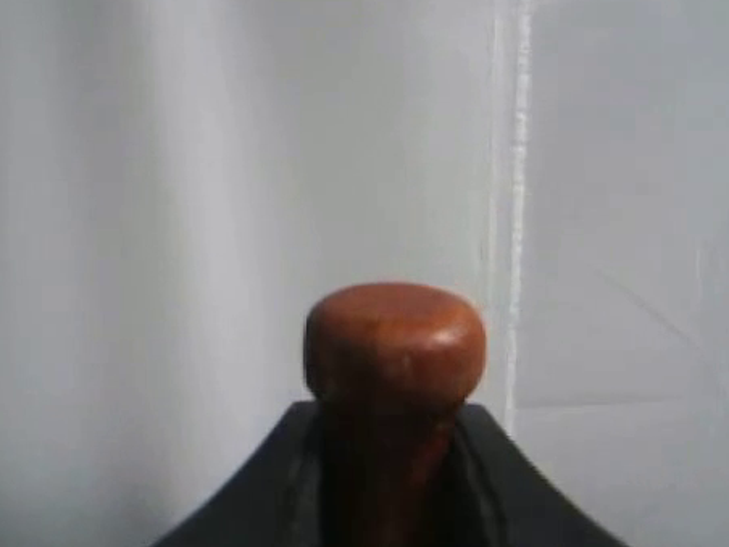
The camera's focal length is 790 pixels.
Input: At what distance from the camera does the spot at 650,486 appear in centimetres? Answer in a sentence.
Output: The photo places the spot at 650,486 at a depth of 48.9 cm.
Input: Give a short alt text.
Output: Close-up from a gripper's camera
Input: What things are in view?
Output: A reddish-brown object with a rounded top, dark gripper fingers and a pale backdrop are in view.
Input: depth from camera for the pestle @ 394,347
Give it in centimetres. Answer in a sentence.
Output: From where the picture was taken, the pestle @ 394,347 is about 10.2 cm away.
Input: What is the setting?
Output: The scene is in front of a plain, pale grey-white backdrop with a vertical seam or edge.
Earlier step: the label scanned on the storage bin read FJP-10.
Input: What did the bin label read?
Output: The bin label read FJP-10.
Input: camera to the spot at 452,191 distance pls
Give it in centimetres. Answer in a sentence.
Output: In camera coordinates, the spot at 452,191 has a depth of 50.1 cm.
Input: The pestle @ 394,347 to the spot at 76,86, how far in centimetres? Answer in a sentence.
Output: The pestle @ 394,347 and the spot at 76,86 sit about 56.1 cm from each other.
